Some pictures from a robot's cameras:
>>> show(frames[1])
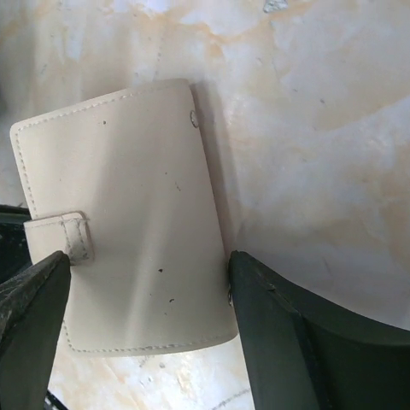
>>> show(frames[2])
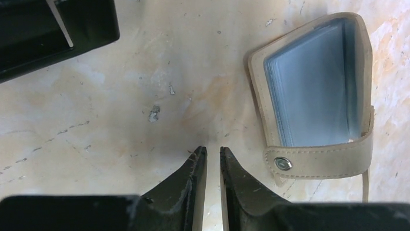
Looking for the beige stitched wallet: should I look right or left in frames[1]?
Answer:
left
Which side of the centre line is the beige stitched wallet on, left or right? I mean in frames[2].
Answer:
right
